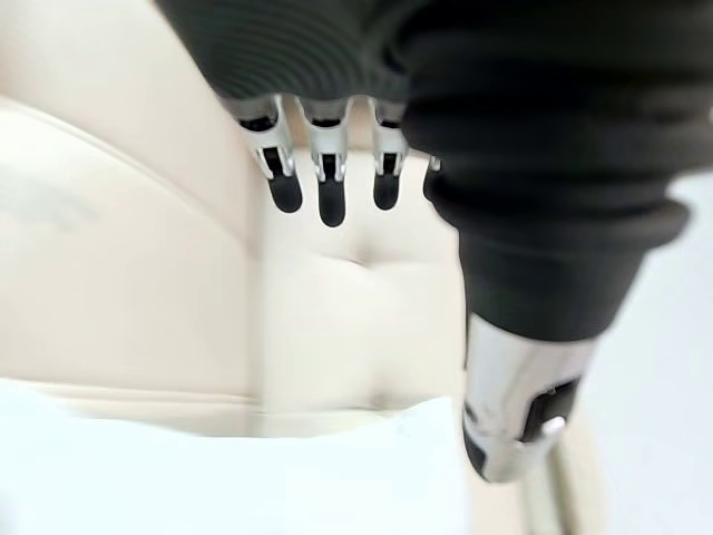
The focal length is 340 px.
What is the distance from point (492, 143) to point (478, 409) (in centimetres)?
6.3

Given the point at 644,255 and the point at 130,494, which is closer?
the point at 644,255

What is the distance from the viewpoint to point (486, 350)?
7.4 cm

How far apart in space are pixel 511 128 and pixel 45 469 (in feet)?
0.958

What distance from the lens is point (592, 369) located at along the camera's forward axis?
0.629m

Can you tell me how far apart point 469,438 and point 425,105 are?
3.28 inches

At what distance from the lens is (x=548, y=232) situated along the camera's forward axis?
0.177 ft

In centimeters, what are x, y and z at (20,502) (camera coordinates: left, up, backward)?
(19.5, -12.7, -18.1)

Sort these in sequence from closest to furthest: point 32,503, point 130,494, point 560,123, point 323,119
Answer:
point 560,123 < point 323,119 < point 32,503 < point 130,494

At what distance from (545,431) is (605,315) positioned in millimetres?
34

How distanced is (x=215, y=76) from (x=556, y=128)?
0.066m

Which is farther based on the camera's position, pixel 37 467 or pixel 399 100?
pixel 37 467

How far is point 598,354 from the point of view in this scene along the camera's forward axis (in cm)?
63.4

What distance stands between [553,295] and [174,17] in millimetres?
84

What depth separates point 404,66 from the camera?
0.054m

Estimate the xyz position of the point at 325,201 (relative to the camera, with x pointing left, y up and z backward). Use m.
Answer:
(0.024, 0.042, -0.189)

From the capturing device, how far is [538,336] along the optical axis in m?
0.065

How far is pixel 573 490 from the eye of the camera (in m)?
0.433

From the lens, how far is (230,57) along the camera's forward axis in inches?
2.56

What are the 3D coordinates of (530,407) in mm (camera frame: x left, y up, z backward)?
(-37, -30, -76)

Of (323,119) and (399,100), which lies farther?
(323,119)

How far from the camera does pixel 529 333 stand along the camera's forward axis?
0.066 meters

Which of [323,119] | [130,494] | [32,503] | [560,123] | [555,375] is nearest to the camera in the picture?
[560,123]
